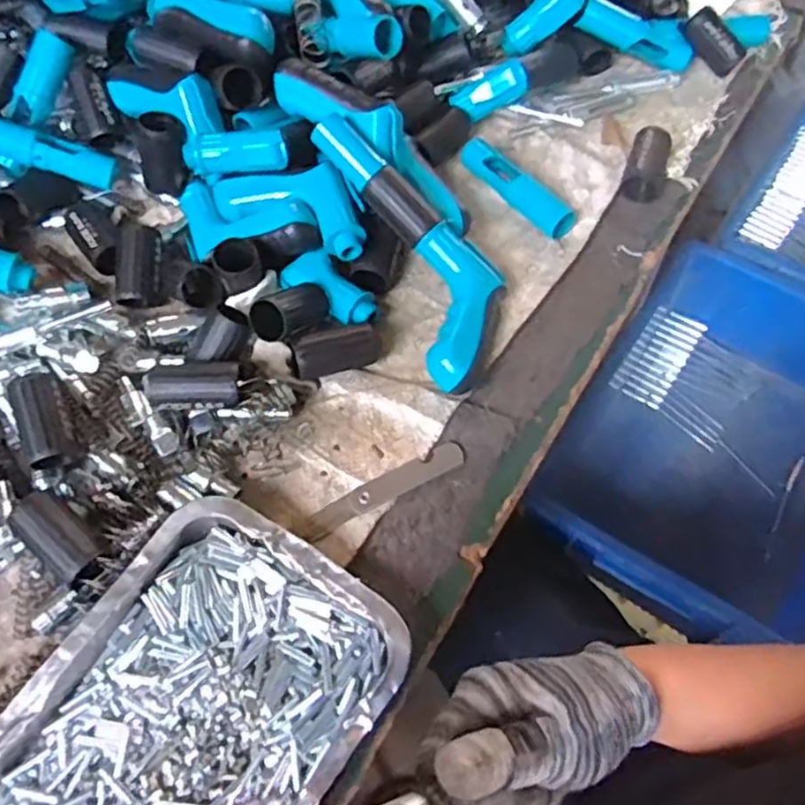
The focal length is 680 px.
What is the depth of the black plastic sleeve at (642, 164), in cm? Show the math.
Edge pixels: (657, 126), (636, 202)
Real size ≈ 7.1 cm
Size in the image = √((657 − 636)² + (202 − 126)²) = 79 px
Depth = focal length × real size ÷ size in the image = 680 × 7.1 ÷ 79 = 61.1 cm
